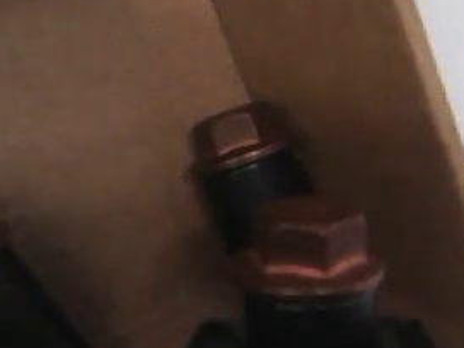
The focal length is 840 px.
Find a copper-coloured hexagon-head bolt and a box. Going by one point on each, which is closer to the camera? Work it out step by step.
Copper-coloured hexagon-head bolt: at (307, 251), depth ≈ 10.4 cm
Box: at (0, 19), depth ≈ 14.7 cm
Depths: 10.4 < 14.7
Answer: copper-coloured hexagon-head bolt
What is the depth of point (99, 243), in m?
0.153
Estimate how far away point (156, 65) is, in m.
0.162
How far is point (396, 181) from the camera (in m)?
0.143
